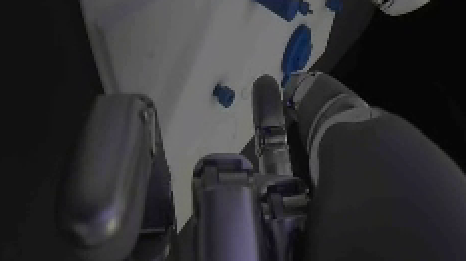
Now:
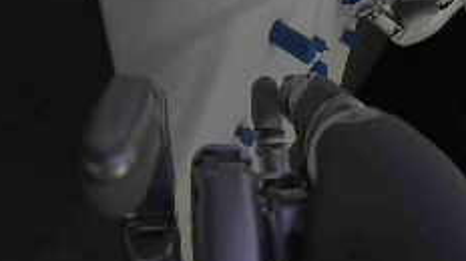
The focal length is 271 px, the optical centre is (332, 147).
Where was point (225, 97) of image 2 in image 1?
[202, 52]
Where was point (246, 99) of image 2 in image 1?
[224, 56]
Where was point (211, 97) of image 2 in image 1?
[187, 51]
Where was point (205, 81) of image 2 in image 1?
[181, 34]
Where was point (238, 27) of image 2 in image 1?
out of view
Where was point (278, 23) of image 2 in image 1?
out of view
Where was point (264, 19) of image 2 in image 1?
out of view
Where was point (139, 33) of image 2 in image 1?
out of view
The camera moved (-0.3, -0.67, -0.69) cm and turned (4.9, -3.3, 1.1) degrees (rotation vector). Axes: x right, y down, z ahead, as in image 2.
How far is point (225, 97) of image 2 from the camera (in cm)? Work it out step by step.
In image 1: (202, 52)
Lens distortion: too large to triangulate
Estimated depth ~ 18.4 cm
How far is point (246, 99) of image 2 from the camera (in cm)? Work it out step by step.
In image 1: (224, 56)
Lens distortion: too large to triangulate
Estimated depth ~ 21.0 cm
